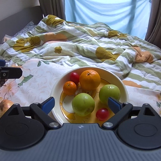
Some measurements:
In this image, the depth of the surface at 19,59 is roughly 69 centimetres.
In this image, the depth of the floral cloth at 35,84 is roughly 28 centimetres.
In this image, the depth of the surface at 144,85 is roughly 42 centimetres.
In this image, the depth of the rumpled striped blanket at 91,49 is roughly 63 centimetres.
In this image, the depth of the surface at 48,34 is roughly 77 centimetres.
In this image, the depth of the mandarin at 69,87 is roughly 23 centimetres.
